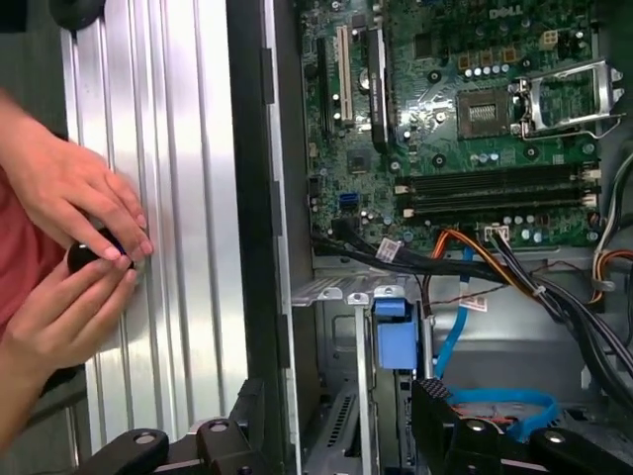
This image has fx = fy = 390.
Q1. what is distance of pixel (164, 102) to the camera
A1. 434 millimetres, roughly.

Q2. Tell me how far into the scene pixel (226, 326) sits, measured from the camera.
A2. Looks like 421 millimetres.

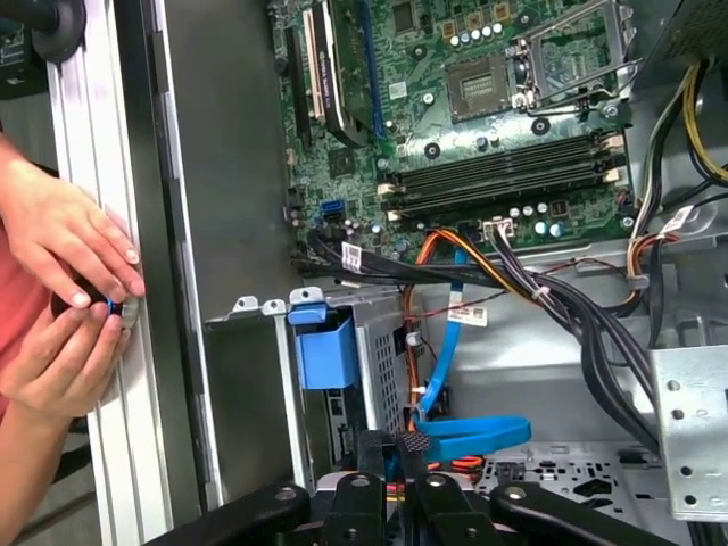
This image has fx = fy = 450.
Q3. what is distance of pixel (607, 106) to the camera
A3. 291 millimetres, roughly.

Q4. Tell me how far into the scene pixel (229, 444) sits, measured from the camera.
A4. Looks like 252 millimetres.

